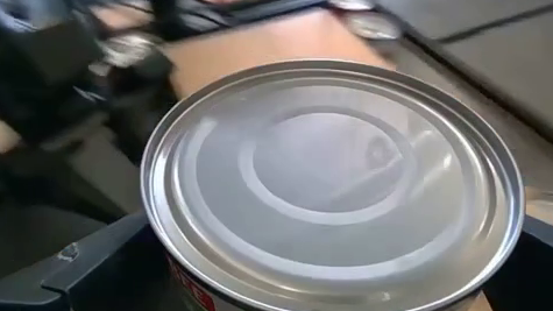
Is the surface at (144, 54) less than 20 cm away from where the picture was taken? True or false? false
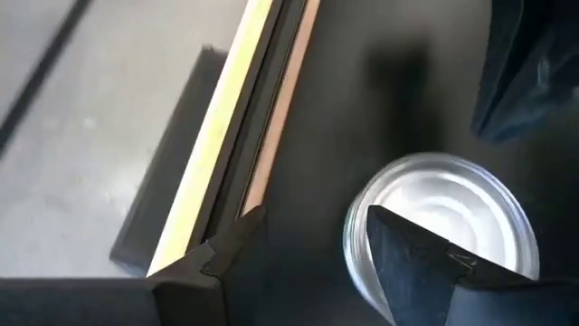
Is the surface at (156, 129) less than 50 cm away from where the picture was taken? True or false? false
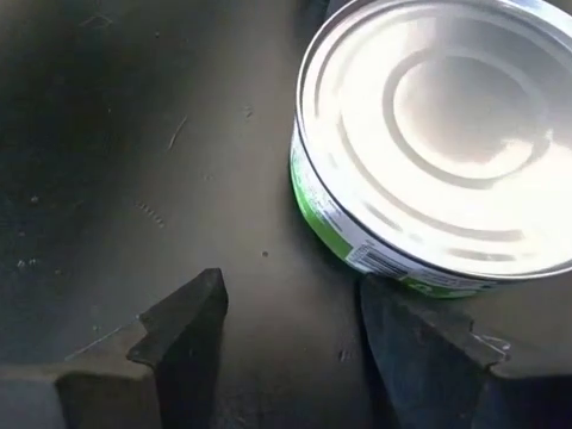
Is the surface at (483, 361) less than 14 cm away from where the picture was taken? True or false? true
